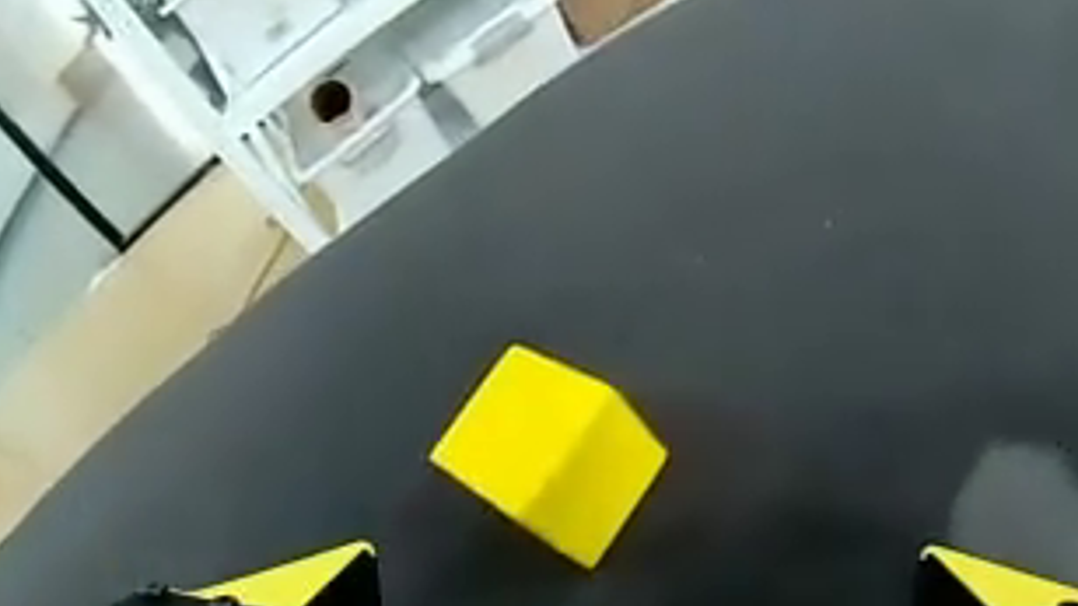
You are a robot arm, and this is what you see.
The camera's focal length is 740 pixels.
How wide is the yellow cube at (547, 450) from the gripper's point of view?
1. 7.6 centimeters
2. 4.0 centimeters
2. 4.0 centimeters

please estimate depth for the yellow cube at (547, 450)
1. 19.0 centimeters
2. 6.7 centimeters
3. 9.5 centimeters
4. 13.4 centimeters
4. 13.4 centimeters

